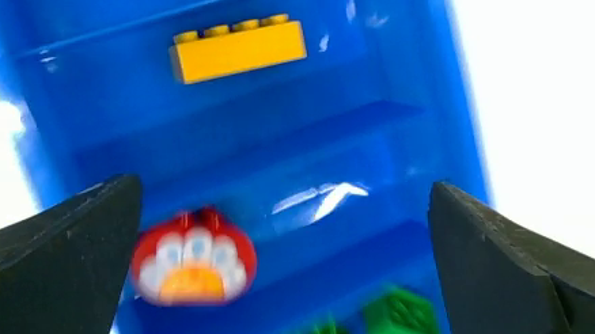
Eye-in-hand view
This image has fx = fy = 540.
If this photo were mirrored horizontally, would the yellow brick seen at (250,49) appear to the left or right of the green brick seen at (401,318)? Right
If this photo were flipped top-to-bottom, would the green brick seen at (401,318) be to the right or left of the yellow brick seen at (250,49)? Right
